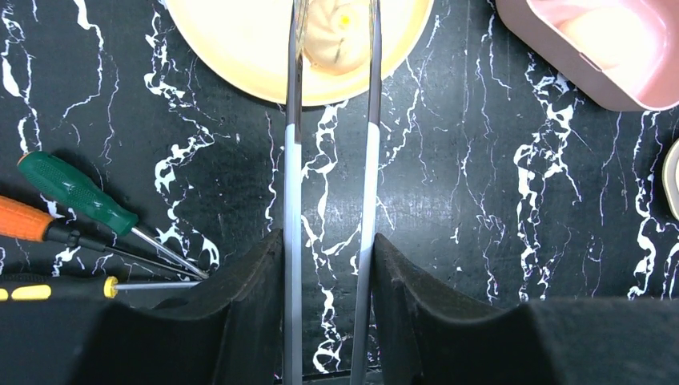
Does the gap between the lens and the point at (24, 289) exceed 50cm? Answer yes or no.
No.
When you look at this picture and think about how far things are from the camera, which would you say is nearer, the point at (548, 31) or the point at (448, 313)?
The point at (448, 313).
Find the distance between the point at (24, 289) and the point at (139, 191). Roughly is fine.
Around 11cm.
